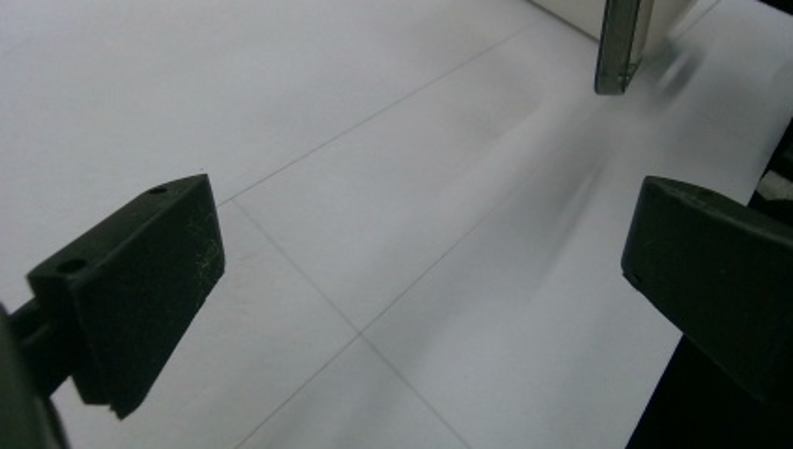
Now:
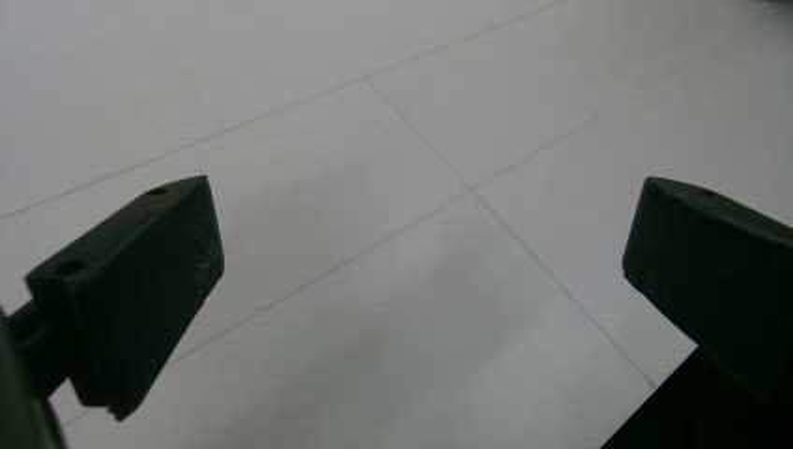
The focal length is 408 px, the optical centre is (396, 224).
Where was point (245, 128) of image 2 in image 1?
hidden
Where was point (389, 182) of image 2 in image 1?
[266, 340]
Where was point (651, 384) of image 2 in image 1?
out of view
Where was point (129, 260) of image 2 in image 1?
on the gripper
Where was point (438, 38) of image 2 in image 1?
[315, 136]
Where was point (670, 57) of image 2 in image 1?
[553, 129]
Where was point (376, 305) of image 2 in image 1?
out of view
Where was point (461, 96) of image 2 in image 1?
[343, 209]
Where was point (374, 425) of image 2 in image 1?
out of view
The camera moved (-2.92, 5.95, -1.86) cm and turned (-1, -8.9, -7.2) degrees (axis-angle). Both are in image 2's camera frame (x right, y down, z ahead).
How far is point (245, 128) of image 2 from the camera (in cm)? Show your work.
Same point in image 1: hidden, so can't triangulate
Estimated depth: about 20.2 cm
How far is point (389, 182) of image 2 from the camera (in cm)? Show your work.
Same point in image 1: (266, 340)
Lens distortion: small
Without the rotation = (266, 340) rotated by (1, 8.9, 7.2) degrees = (321, 316)
Shift in y = 316 - 182 = 134 px
Pixels from centre = 316 - 224 = 92 px
Depth = (focal length * move down - pixels from centre * move ahead) / shift = (408 * 5.95 - 92 * (-1.86)) / 134 = (2427.6 - (-171.12)) / 134 = 2598.72 / 134 = 19.4 cm
